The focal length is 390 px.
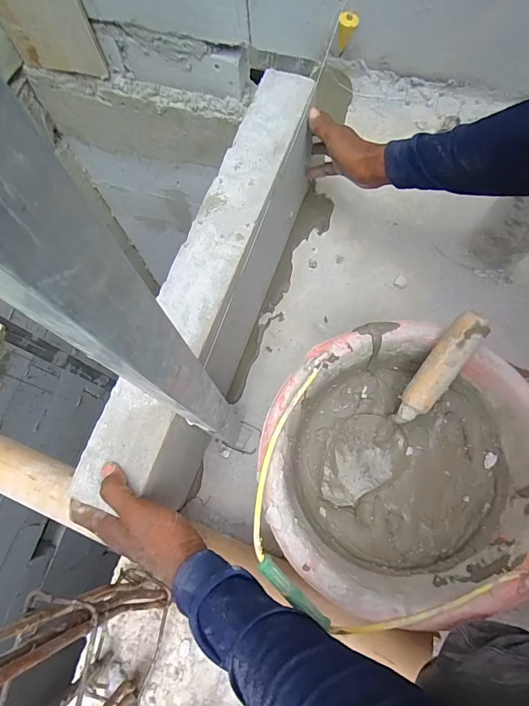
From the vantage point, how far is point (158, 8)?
793mm

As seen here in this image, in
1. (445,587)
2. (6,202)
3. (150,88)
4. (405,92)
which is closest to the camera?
(6,202)

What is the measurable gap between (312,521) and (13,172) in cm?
41.8

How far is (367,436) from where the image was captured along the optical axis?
46.1 centimetres

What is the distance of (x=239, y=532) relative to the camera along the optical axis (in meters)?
0.544

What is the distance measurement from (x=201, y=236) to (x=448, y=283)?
0.425 meters

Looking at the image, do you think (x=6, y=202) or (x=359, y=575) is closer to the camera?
(x=6, y=202)

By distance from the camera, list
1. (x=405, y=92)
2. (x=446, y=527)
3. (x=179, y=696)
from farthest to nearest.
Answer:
1. (x=405, y=92)
2. (x=179, y=696)
3. (x=446, y=527)

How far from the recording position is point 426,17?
66.8 centimetres

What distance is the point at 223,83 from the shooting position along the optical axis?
0.905 meters

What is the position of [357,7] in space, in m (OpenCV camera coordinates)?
(0.161, -0.598, 0.681)

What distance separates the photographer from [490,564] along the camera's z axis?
37.6 cm

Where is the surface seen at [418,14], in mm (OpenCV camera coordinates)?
(261, -574, 667)

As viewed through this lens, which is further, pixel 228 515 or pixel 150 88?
pixel 150 88

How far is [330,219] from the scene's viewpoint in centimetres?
70.0

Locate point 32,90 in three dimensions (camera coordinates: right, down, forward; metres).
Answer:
(-0.614, -0.692, 1.039)

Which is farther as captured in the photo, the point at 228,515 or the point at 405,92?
the point at 405,92

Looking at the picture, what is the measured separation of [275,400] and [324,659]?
0.726ft

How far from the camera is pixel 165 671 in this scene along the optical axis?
50.2 centimetres

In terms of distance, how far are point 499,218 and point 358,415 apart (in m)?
0.369

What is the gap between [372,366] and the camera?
1.557ft

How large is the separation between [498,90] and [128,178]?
3.343 feet

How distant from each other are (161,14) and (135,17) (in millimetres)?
65
